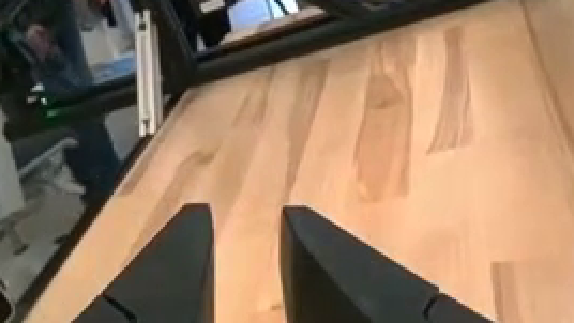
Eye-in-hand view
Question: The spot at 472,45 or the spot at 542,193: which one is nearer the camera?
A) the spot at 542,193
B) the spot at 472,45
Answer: A

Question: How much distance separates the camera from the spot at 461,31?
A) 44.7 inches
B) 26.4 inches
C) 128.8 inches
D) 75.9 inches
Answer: B

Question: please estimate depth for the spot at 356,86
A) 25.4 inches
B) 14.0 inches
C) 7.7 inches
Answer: A

